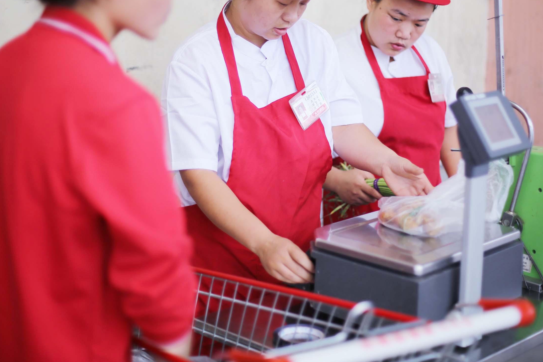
**Range to the plastic bag of bread, in m?**
1.65 m.

**Range to the spot at pixel (139, 217), in m?**
1.18 m.

**Range to the spot at pixel (268, 161), in m?**
1.89 m.

**Range to the spot at pixel (286, 224), in m?**
1.92 m.

**Range to the spot at pixel (29, 257), in m?**
1.19 m.

